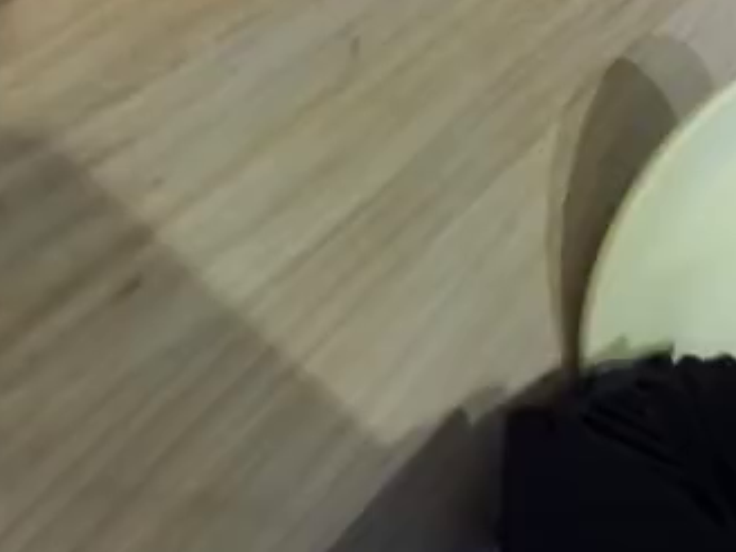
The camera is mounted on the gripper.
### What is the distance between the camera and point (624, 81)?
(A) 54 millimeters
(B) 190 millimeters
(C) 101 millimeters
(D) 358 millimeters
B

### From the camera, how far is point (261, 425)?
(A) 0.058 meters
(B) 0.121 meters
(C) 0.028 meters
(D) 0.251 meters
B

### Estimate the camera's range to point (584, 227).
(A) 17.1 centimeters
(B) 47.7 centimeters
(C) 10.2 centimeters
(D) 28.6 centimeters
A

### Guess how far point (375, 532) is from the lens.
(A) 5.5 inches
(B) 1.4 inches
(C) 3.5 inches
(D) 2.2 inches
A

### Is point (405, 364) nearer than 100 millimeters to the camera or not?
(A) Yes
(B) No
B

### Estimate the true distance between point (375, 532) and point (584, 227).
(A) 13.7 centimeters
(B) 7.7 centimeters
B

